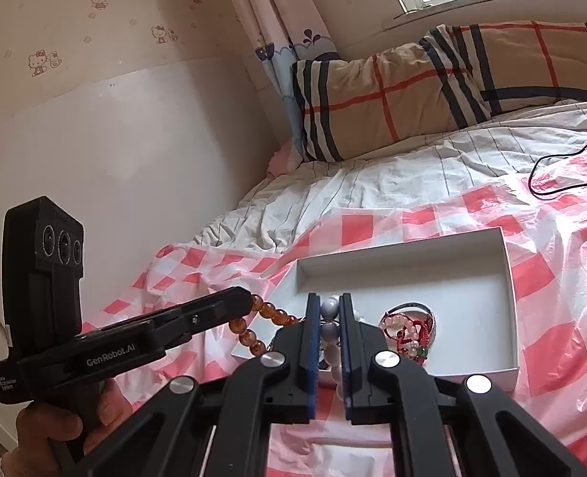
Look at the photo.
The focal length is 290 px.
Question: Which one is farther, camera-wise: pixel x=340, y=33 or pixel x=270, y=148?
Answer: pixel x=270, y=148

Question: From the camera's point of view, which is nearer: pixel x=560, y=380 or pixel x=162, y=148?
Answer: pixel x=560, y=380

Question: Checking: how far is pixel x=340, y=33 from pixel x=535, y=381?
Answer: around 1.198 m

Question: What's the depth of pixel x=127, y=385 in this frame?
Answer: around 0.353 m

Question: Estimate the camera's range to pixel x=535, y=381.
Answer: around 0.139 m

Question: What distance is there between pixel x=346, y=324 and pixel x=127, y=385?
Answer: around 0.424 m

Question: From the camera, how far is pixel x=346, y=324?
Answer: around 0.096 m

